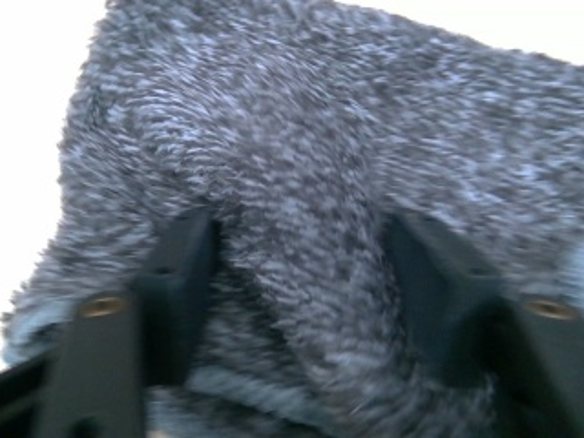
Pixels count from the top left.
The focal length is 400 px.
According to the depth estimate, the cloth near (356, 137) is 0.117 meters from the camera.
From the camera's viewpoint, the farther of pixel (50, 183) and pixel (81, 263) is pixel (50, 183).
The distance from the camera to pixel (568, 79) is 0.122 meters.
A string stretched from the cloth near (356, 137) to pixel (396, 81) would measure 0.026 meters.
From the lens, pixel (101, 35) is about 0.127 meters away.
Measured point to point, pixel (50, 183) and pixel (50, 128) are 0.021 meters apart.
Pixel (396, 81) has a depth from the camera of 0.127 meters.
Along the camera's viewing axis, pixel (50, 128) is 0.123 meters out.
